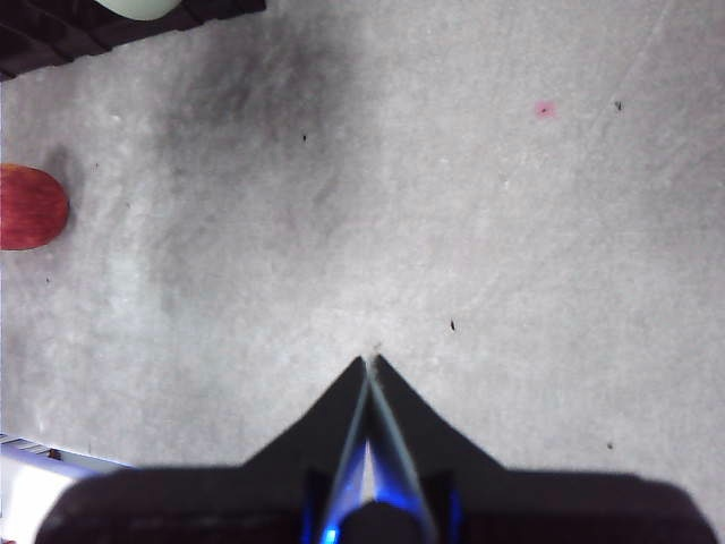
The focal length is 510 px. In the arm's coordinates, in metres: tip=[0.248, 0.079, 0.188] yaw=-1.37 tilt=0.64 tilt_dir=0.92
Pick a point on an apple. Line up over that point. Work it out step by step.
Apple: pixel (31, 207)
Where the gripper would land: (505, 344)
Gap right in the image ≈ -0.376 m
Gap up in the image ≈ 0.101 m
Image right, in the arm's axes = (cos(yaw), sin(yaw)) = (cos(-1.37), sin(-1.37)) = (0.199, -0.980)
Image up, in the arm's axes = (-sin(yaw), cos(yaw)) = (0.980, 0.199)
Move = gap right * image right + gap up * image up = -0.376 * (0.199, -0.980) + 0.101 * (0.980, 0.199) = (0.024, 0.389) m
Target = tip + move = (0.248, 0.079) + (0.024, 0.389) = (0.272, 0.468) m
Length of the move = sqrt(0.024^2 + 0.389^2) = 0.390 m
Lined up before moving (within 0.02 m)? 0.390 >= 0.02, so no
